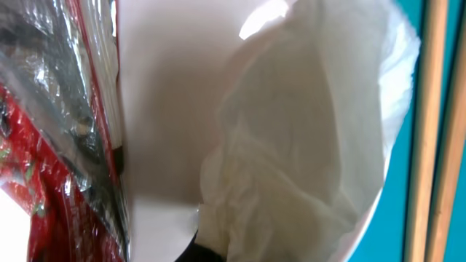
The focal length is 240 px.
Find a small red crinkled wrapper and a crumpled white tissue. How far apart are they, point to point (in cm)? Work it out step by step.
Small red crinkled wrapper: at (50, 145), depth ≈ 9.5 cm
Crumpled white tissue: at (306, 145), depth ≈ 10.0 cm
Difference across the image ≈ 10.5 cm
Depth difference = 10.0 - 9.5 = 0.5 cm
Total distance = √(difference across the image² + depth difference²) = √(10.5² + 0.5²) = 10.5 cm
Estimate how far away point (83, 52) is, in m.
0.09
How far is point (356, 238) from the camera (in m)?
0.12
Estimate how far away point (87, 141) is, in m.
0.10
